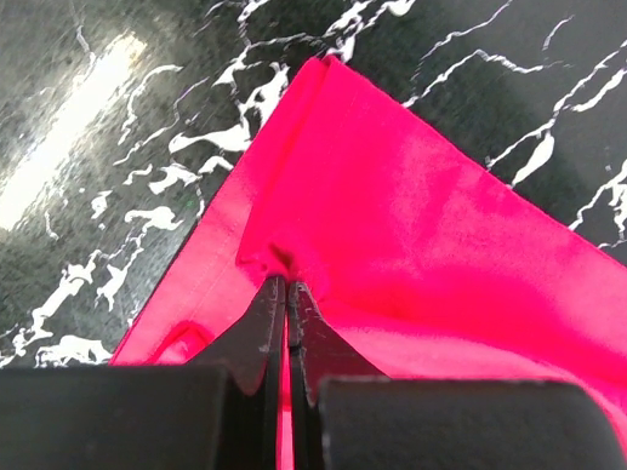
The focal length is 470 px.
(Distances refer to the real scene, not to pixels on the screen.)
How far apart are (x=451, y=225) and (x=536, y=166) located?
4.9 cm

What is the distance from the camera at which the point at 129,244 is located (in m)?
0.21

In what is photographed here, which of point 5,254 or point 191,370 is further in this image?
point 5,254

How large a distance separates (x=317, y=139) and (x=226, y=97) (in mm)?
43

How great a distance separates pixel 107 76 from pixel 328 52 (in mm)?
90

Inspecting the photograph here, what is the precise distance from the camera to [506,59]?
210 millimetres

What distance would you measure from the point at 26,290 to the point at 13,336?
0.03 m

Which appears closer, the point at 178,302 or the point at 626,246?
the point at 178,302

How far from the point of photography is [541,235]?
9.60 inches

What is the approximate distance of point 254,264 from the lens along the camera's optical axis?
0.22 m

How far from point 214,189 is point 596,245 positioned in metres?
0.20

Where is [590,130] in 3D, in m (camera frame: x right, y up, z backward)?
(0.131, 0.050, -0.228)

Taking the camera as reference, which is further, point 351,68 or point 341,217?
point 341,217

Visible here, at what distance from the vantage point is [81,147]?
0.19m

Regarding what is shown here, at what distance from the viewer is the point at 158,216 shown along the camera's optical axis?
0.677ft

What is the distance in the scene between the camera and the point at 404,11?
19.5cm

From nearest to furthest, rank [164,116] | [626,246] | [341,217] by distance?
[164,116] < [341,217] < [626,246]

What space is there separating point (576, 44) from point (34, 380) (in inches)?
9.64

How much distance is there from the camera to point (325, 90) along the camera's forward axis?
0.658 feet

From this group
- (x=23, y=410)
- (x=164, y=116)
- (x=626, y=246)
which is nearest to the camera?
(x=23, y=410)

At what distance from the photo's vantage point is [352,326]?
238 mm

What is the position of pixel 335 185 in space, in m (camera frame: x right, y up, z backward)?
(0.010, 0.022, -0.216)

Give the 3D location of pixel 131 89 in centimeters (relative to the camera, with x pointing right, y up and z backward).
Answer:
(-7.4, 5.9, -18.7)
